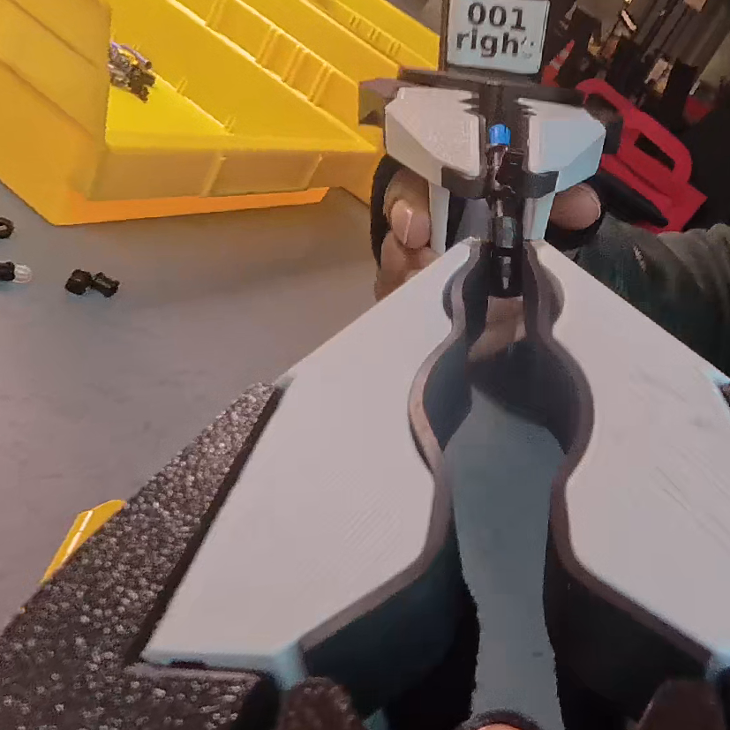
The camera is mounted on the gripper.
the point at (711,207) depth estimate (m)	1.156
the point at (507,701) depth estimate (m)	0.229
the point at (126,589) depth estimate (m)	0.077
